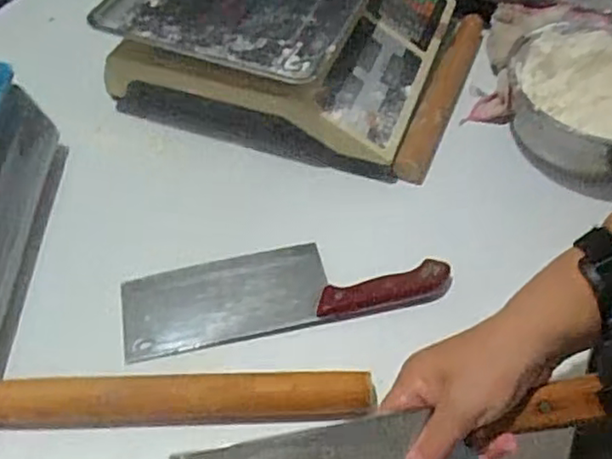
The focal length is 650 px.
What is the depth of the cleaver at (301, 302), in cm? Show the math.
Opposite edges: (122, 330), (446, 262)
Physical span: about 29.2 cm
Span in the image = sqrt((446 - 122)^2 + (330 - 262)^2) = 331 px
Depth = focal length * physical span / span in the image = 650 * 29.2 / 331 = 57.3 cm
